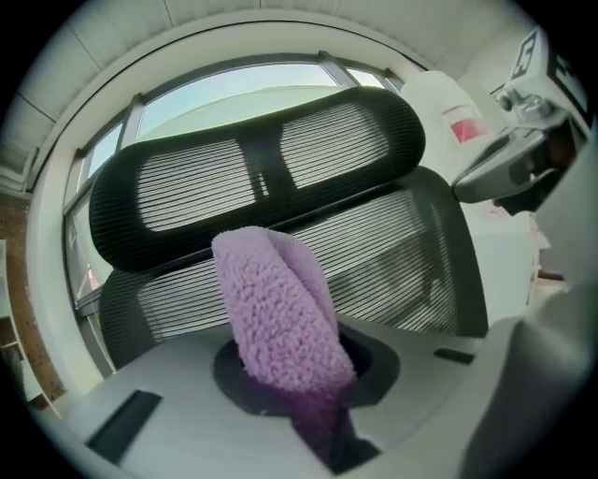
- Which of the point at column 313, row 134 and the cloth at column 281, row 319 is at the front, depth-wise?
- The cloth at column 281, row 319.
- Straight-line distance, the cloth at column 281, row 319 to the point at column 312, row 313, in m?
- 0.015 m.
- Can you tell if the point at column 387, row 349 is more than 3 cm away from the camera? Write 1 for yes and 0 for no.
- 1
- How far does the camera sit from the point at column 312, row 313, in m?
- 0.061 m.
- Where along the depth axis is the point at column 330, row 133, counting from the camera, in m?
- 0.164 m.
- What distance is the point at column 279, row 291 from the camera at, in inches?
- 2.4 in.
